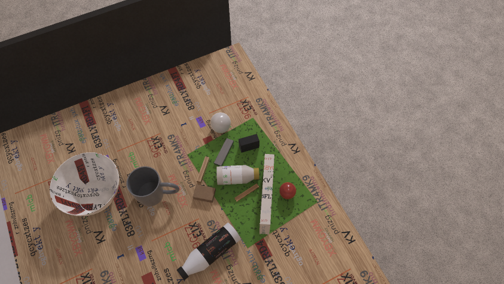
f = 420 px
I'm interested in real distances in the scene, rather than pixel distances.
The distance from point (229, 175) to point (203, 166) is 84 mm.
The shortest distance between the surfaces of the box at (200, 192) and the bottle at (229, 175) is 10 mm.
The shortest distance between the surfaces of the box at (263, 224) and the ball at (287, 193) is 19 mm.
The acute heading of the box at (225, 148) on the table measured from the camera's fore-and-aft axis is 23 deg.
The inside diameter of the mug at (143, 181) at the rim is 74 mm.
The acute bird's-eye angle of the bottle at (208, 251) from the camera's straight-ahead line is 50 deg.
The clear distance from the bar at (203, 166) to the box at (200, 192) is 9 mm.
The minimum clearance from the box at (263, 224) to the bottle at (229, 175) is 10 mm.
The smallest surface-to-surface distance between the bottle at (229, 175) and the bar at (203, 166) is 31 mm.
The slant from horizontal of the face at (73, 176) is 64 deg.
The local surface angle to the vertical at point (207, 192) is 90 deg.
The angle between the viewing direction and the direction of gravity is 28 deg.
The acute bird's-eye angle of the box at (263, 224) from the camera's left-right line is 86 deg.
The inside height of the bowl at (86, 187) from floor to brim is 85 mm.
